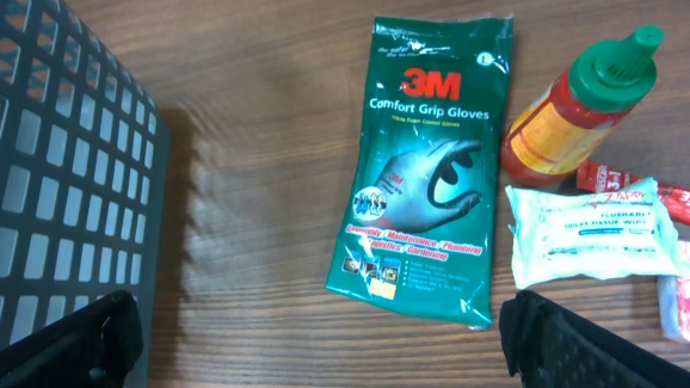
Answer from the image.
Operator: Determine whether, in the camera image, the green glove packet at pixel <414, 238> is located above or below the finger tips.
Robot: above
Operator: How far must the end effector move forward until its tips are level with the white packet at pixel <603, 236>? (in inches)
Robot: 6.9 in
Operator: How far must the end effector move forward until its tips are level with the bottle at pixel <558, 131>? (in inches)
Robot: 6.9 in
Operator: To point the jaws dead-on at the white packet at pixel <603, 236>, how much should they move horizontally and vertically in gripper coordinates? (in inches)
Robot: 8.4 in right and 4.0 in down
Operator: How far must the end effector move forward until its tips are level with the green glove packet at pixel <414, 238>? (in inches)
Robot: 8.2 in
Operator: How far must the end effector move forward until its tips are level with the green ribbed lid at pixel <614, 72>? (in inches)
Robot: 5.6 in
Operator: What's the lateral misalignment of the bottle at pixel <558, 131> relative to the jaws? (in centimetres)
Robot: 15.6 cm right
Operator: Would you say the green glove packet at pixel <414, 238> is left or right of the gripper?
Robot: right
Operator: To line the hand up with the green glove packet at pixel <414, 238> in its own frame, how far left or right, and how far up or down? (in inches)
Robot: 3.0 in right and 5.0 in down
